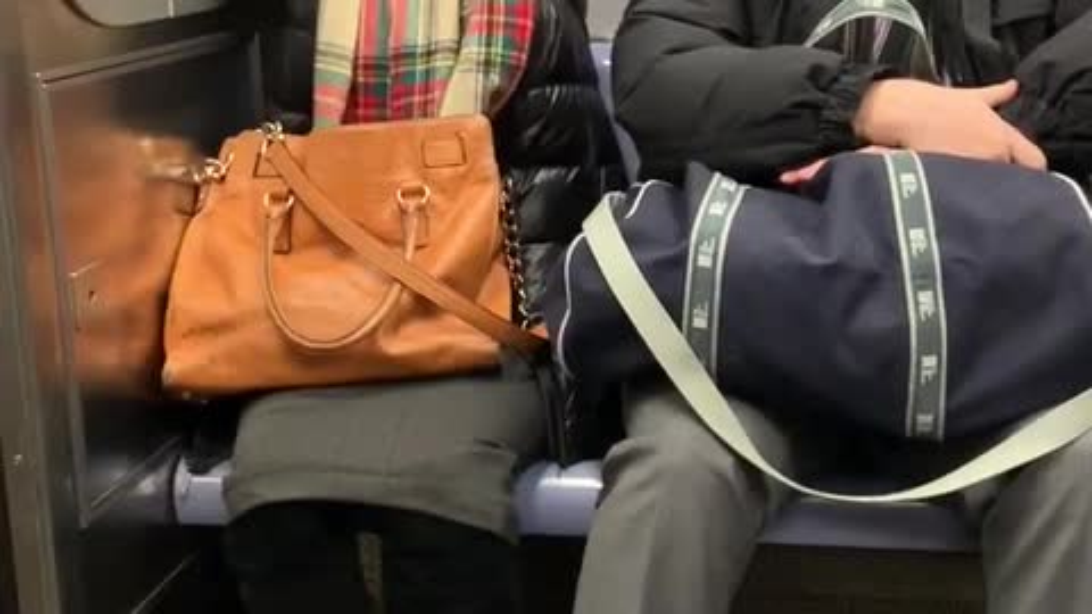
Question: Distance of pixel 385,46 relative to the brown leather handbag at pixel 346,262 in feet? Tell me briefly.
Answer: Estimated: 0.9 ft.

Question: Next: pixel 5,146 or pixel 385,46, which is closer to the camera? Answer in a sentence.
Answer: Pixel 5,146 is in front.

Question: Kindly provide the distance between pixel 5,146 and pixel 465,123. Give it in feet. Answer in a sentence.
Answer: That's roughly 1.7 ft.

Question: What's the z-distance of the brown leather handbag from the camera in feet? Answer in a sentence.
Answer: It's 8.5 ft away.

Question: Range to pixel 308,428 in feet? Answer in a sentence.
Answer: That's 8.2 ft.

